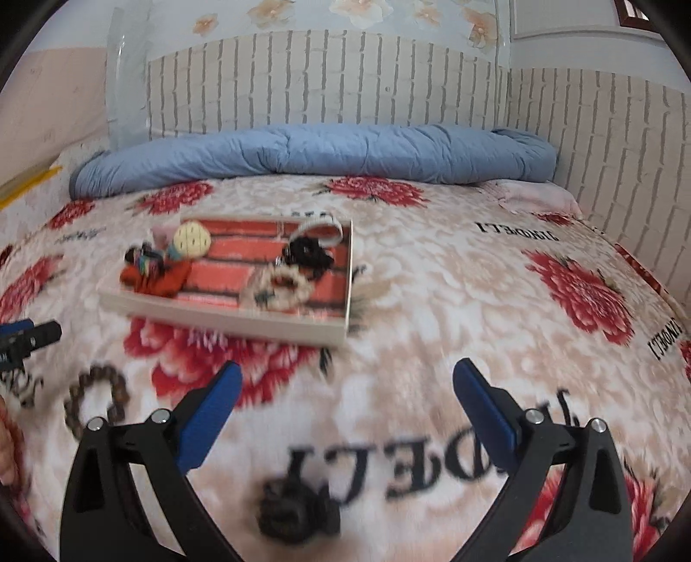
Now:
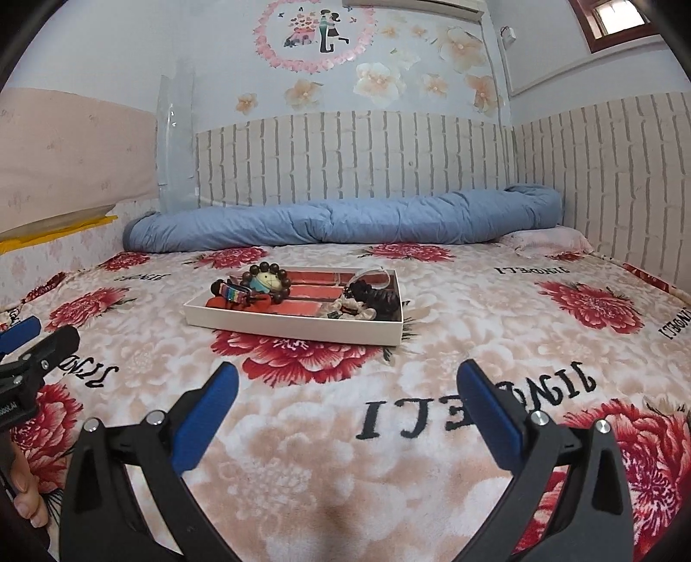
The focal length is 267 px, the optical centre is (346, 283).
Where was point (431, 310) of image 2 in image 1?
[392, 285]
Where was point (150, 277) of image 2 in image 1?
[87, 234]
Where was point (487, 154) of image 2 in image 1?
[477, 91]
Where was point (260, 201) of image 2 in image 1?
[214, 127]
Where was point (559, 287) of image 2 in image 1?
[549, 261]
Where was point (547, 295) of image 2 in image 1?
[536, 272]
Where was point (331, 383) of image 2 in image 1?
[249, 410]
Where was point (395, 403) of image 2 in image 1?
[325, 454]
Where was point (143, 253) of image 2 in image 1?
[90, 200]
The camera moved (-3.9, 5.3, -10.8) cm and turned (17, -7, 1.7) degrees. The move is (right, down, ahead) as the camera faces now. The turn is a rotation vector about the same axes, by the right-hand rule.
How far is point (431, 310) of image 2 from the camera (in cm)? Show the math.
Match in image 1: (392, 285)
Lens distortion: small
Corrected for the turn = (392, 285) rotated by (-17, 7, -1.7) degrees = (431, 366)
Shift in y = 366 - 310 = 56 px
Pixels from centre = 366 - 283 = 83 px
Depth = (focal length * move down - pixels from centre * move ahead) / shift = (267 * 5.3 - 83 * (-10.8)) / 56 = (1415.1 - (-896.4)) / 56 = 2311.5 / 56 = 41.3 cm
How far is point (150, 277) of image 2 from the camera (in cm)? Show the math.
Match in image 1: (87, 234)
Lens distortion: too large to triangulate
Estimated depth: about 62.8 cm
